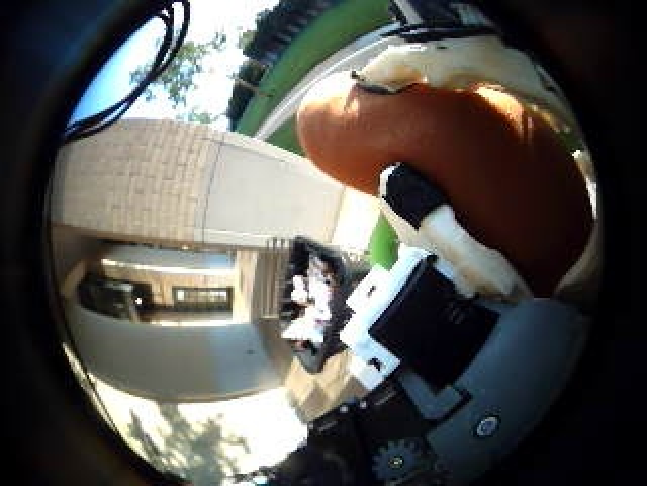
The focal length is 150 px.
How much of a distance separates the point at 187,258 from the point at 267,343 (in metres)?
4.413

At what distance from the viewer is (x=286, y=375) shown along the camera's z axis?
86.20 inches

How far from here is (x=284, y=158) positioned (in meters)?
1.134

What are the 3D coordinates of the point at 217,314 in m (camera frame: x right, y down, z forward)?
(-3.129, 2.246, 3.670)

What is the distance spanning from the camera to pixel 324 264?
0.580m

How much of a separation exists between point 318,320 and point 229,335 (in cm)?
391.8

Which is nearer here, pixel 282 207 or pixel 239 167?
pixel 239 167

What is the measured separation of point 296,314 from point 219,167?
1078 millimetres

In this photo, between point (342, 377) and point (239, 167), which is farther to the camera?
point (342, 377)

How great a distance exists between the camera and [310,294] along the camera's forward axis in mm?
691

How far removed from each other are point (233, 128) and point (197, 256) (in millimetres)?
4922

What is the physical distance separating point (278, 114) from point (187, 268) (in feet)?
18.091

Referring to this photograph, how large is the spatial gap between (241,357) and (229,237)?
319.7cm

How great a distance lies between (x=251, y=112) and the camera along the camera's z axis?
399.5 centimetres

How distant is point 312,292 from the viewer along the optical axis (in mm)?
598

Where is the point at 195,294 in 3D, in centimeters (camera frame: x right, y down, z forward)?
(-411.3, 179.0, 382.9)

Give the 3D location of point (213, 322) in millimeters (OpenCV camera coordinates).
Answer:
(-2903, 2221, 3169)

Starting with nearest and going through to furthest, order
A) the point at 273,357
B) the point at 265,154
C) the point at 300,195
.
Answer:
1. the point at 265,154
2. the point at 300,195
3. the point at 273,357

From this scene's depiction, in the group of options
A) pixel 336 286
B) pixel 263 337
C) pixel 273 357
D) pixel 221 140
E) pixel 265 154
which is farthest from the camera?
pixel 263 337

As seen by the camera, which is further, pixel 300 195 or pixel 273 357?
pixel 273 357

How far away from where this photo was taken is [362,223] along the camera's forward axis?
4.457 feet

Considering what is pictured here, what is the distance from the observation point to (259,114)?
12.674ft

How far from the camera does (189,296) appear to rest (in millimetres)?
3647
